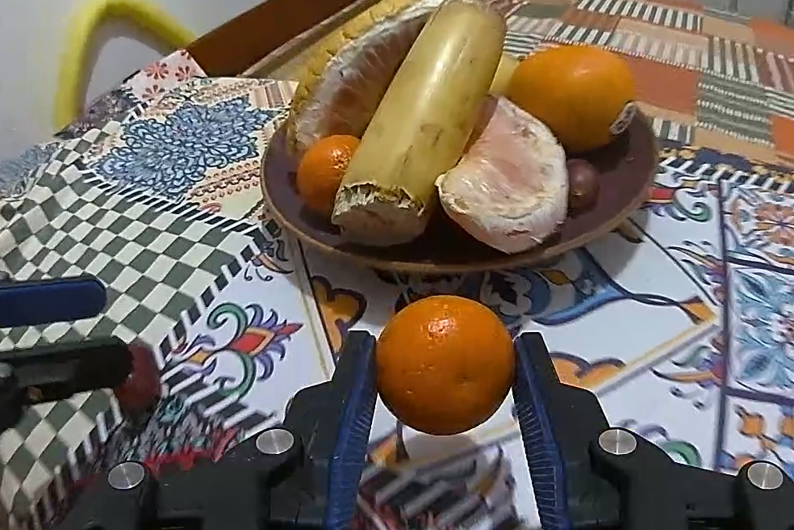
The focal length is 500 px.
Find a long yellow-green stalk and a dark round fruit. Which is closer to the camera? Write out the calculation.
Long yellow-green stalk: at (431, 120), depth: about 17.4 cm
Dark round fruit: at (582, 185), depth: about 20.0 cm
Comparison: 17.4 < 20.0
Closer: long yellow-green stalk
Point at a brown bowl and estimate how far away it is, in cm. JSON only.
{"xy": [624, 209], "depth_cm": 18.4}
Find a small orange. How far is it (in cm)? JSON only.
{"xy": [445, 364], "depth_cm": 10.6}
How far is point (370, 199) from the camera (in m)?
0.166
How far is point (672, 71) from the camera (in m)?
0.744
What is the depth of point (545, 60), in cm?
22.6
